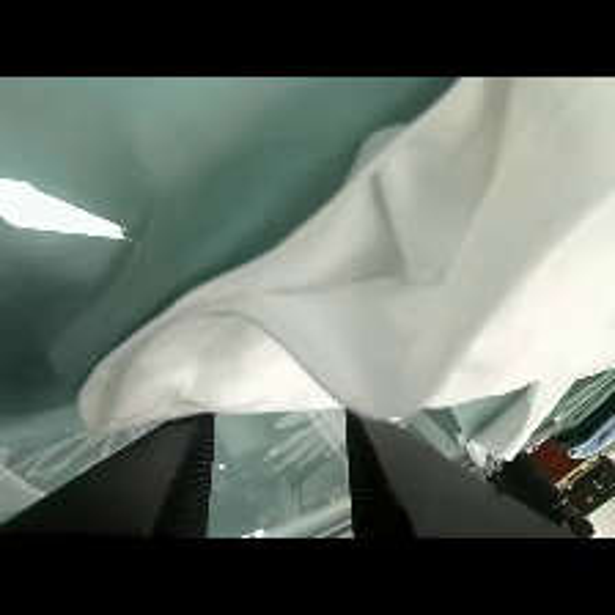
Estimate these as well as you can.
How far does the spot at pixel (61,119) lie from the point of view of this shot (cm)?
=> 9.0
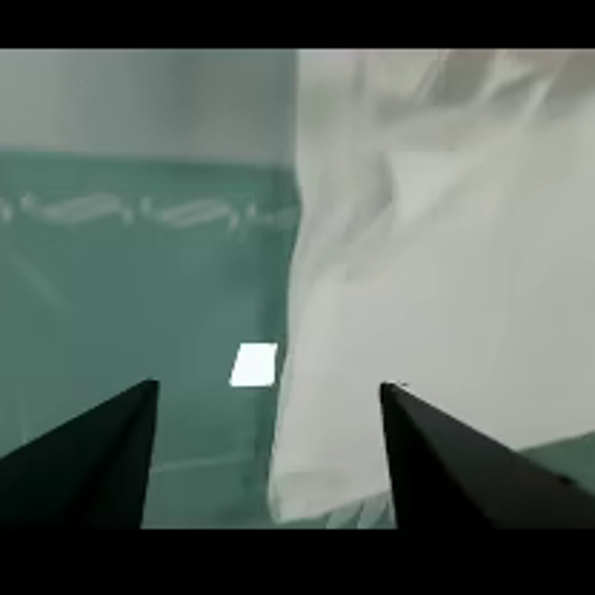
How far does the spot at pixel (484,330) lie from the point of view of this shot (cm)?
=> 31.3
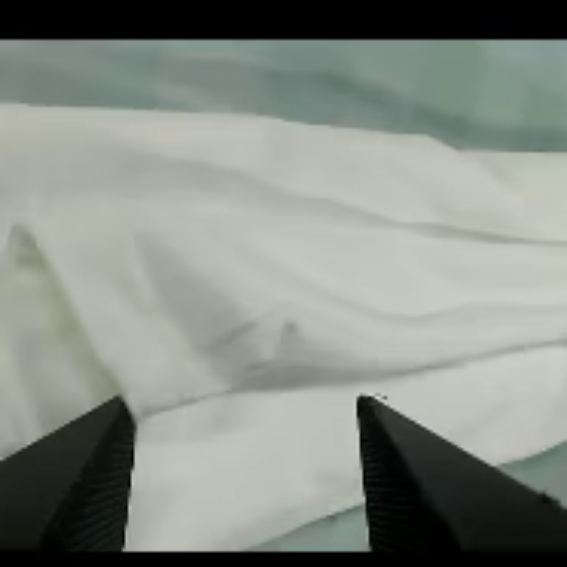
How far does the spot at pixel (214,525) lie from the point of view of this shot (cm)?
=> 25.8
